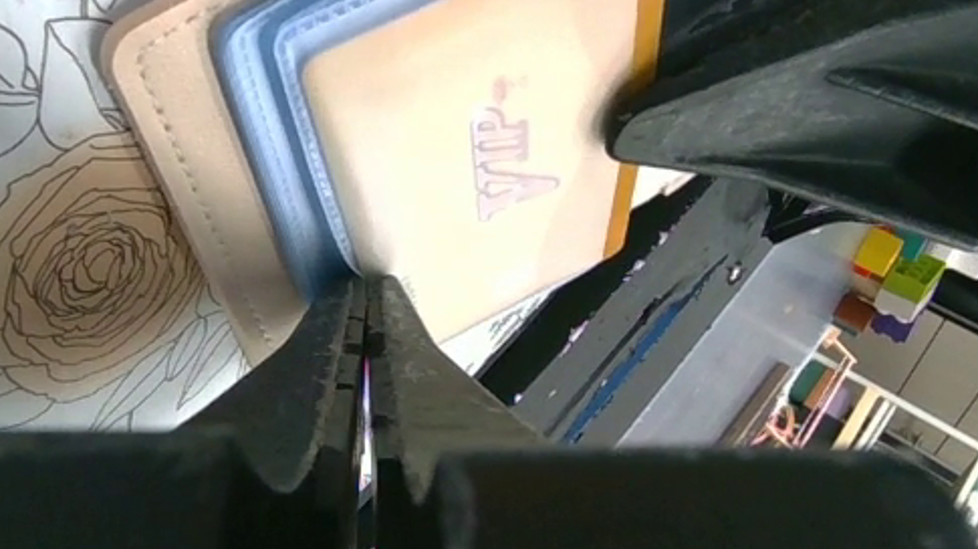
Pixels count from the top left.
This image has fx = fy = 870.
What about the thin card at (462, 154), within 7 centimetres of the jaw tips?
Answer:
yes
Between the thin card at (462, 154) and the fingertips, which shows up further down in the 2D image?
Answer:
the fingertips
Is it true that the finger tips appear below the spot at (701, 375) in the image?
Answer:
no
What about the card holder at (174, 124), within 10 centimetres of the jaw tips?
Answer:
yes
